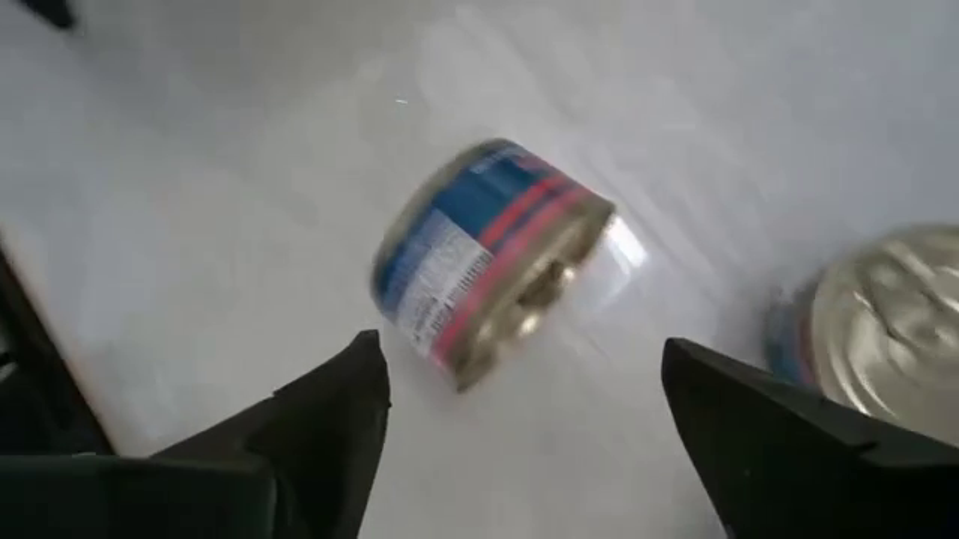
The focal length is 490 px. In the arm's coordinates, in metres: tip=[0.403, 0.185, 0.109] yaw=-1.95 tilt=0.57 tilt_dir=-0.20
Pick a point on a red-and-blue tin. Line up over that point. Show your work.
Red-and-blue tin: at (487, 262)
Spot straight below the gripper: (539, 360)
Gap right in the image: about -0.011 m
Gap up in the image: about 0.022 m
Image right, in the arm's axes = (cos(yaw), sin(yaw)) = (cos(-1.95), sin(-1.95)) = (-0.370, -0.929)
Image up, in the arm's axes = (-sin(yaw), cos(yaw)) = (0.929, -0.370)
Move = gap right * image right + gap up * image up = -0.011 * (-0.370, -0.929) + 0.022 * (0.929, -0.370) = (0.025, 0.002) m
New position = tip + move = (0.403, 0.185) + (0.025, 0.002) = (0.428, 0.187) m
Length of the move = sqrt(0.025^2 + 0.002^2) = 0.025 m
Already lined up (within 0.02 m)? 0.025 >= 0.02, so no
